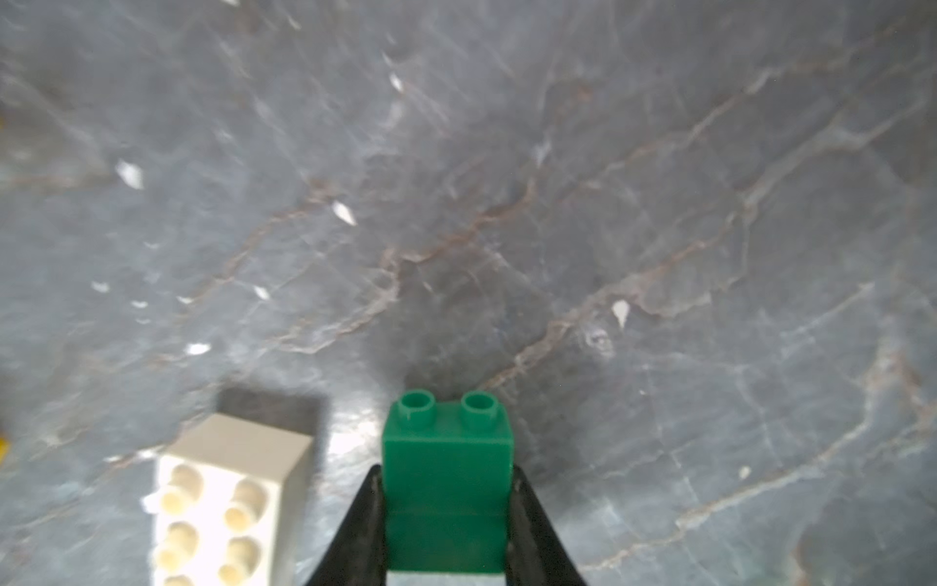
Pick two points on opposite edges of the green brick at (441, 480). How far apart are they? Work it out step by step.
Real span ≈ 3.0 cm
Edge pixels: (382, 479), (509, 483)
Apparent span = √((509 - 382)² + (483 - 479)²) = 127 px
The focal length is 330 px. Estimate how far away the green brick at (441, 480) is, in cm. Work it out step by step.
Depth = focal length × real span / apparent span = 330 × 3.0 / 127 = 7.8 cm
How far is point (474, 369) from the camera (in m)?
0.097
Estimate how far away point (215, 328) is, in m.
0.098
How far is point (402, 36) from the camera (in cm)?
8.2
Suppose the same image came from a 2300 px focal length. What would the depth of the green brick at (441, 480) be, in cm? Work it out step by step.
Depth = focal length × real span / apparent span = 2300 × 3.0 / 127 = 54.3 cm
